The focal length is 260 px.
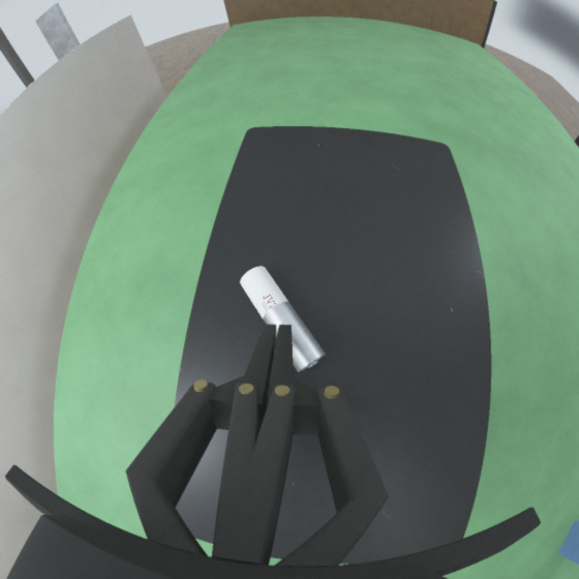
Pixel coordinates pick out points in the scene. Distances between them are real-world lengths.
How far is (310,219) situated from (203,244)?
0.082 metres

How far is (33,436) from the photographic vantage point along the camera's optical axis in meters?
0.282

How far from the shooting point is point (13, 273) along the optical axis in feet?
0.944

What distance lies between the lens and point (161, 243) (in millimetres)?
193

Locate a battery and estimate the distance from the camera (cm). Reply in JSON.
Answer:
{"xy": [281, 314], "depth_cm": 14.4}

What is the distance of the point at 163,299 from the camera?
0.175 metres

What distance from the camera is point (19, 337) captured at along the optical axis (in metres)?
0.296

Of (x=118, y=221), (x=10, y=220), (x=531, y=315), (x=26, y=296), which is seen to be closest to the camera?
(x=531, y=315)

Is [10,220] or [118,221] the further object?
[10,220]

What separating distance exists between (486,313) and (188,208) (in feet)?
0.805

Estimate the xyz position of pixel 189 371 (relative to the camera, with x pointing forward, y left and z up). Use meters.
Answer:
(0.155, 0.064, -0.053)

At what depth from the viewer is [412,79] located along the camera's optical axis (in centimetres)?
26.3

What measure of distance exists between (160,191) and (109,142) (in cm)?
53.7

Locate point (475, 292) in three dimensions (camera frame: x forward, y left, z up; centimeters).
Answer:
(15.5, -13.2, -0.2)

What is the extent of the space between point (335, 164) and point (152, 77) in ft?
2.839

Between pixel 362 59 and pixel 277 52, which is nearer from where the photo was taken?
pixel 362 59

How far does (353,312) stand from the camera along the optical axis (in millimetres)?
159

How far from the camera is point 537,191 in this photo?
18.2 centimetres
